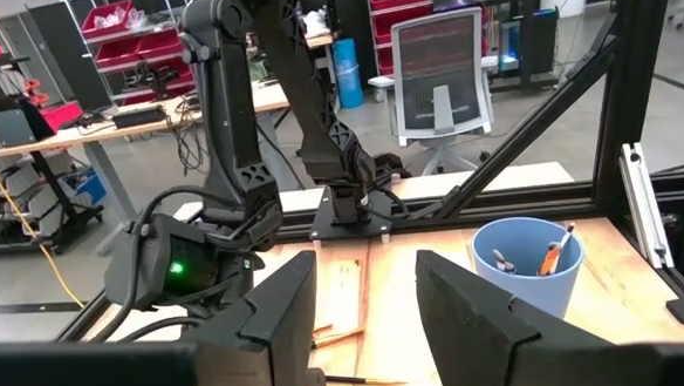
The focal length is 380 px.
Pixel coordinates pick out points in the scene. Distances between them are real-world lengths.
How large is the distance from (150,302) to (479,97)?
2.198 meters

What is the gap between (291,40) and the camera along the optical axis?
1.364ft

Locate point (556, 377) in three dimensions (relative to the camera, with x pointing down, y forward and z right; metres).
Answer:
(0.024, 0.048, 0.028)

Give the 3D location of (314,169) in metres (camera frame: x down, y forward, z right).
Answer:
(-0.033, 0.537, -0.039)

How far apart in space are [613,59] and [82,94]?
571.1cm

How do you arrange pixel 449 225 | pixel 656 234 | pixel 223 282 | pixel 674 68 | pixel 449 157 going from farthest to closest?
pixel 674 68 → pixel 449 157 → pixel 449 225 → pixel 656 234 → pixel 223 282

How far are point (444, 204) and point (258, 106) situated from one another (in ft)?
4.961

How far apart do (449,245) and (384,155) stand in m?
0.252

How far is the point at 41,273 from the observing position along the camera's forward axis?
2358 mm

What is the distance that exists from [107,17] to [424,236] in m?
5.118

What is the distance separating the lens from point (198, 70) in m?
0.351

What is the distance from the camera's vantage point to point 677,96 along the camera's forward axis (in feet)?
9.837

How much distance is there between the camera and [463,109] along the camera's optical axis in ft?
7.196

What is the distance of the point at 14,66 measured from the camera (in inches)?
92.78

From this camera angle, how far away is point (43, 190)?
2.486 m

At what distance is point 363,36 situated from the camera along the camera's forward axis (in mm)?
3828

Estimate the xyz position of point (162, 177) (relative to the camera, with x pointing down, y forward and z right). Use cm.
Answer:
(-13.6, 336.7, -161.8)

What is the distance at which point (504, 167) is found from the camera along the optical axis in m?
0.511

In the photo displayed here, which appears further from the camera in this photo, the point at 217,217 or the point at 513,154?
the point at 513,154

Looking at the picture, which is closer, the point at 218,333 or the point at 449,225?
the point at 218,333

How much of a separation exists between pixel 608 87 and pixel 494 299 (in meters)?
0.505

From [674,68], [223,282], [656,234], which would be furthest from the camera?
[674,68]

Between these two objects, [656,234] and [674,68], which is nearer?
[656,234]
